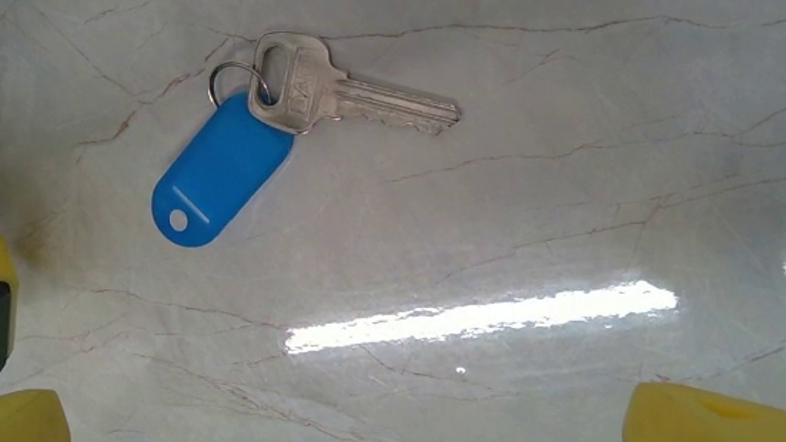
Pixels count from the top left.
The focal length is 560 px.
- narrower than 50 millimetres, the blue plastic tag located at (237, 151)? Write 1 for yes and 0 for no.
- 1
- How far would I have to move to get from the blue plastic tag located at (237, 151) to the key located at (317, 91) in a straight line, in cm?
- 2.6 centimetres
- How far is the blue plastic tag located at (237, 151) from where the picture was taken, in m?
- 0.145 metres
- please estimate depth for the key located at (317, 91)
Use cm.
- 13.7 centimetres
